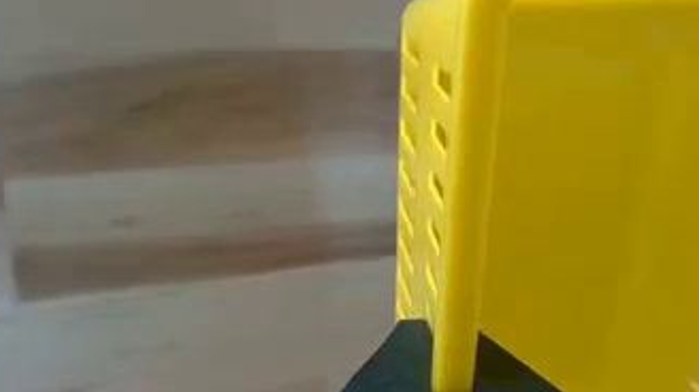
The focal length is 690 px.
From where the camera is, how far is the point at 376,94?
29.4 centimetres

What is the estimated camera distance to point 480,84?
71 mm

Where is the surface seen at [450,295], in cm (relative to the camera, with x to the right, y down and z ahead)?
(1.2, 1.1, 7.8)

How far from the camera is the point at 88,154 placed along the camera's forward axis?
0.837 ft

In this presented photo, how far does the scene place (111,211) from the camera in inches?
10.19

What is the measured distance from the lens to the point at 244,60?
273mm

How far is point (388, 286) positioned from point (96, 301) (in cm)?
11.9

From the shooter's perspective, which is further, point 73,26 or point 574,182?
point 73,26

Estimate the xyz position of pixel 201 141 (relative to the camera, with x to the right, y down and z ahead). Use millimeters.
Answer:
(-56, -20, 269)

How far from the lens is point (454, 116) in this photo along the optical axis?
7.3cm

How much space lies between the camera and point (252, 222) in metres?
0.28

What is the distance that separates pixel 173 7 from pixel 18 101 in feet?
0.21

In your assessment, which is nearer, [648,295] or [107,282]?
[648,295]

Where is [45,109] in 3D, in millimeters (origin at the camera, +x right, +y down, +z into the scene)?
(-106, -30, 249)

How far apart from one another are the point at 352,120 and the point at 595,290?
0.442 ft

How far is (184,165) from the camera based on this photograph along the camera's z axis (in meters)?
0.27

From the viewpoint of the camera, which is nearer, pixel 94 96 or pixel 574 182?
pixel 574 182

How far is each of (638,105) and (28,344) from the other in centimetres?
21.8

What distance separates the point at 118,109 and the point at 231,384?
0.12 m

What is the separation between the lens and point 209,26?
0.27m

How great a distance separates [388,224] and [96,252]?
11.8 centimetres
